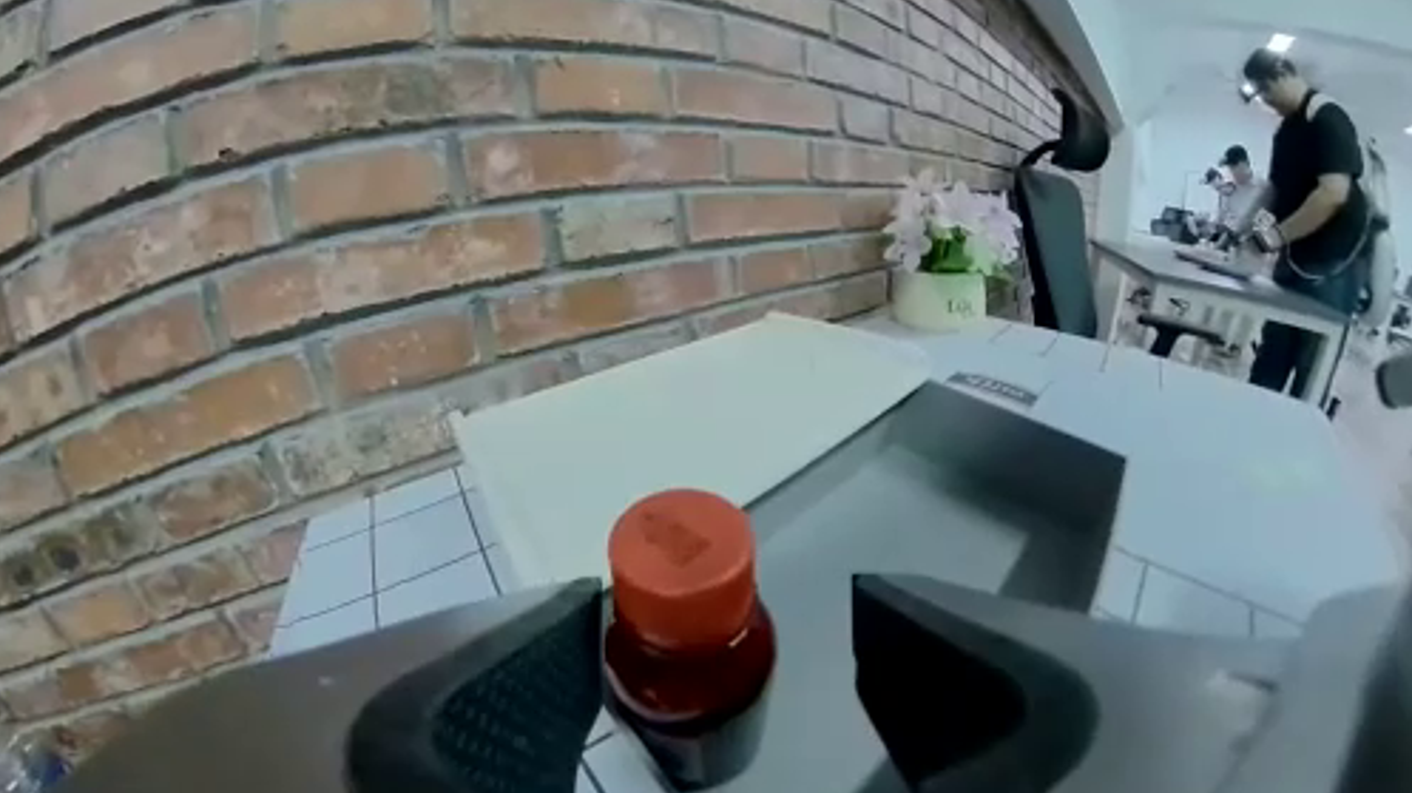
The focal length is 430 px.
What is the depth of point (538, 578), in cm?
12.1
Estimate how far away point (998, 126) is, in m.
0.786
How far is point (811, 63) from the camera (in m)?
0.426
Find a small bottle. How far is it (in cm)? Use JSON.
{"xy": [688, 646], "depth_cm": 7.6}
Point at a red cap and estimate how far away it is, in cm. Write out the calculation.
Pixel: (680, 547)
Endpoints: (681, 490), (681, 649)
Size in the image = 649 - 490 = 159 px
Actual size ≈ 3.2 cm
Depth = focal length · actual size / size in the image = 430 · 3.2 / 159 = 8.7 cm
